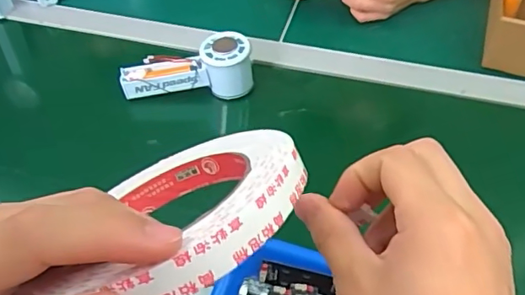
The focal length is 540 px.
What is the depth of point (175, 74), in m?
0.597
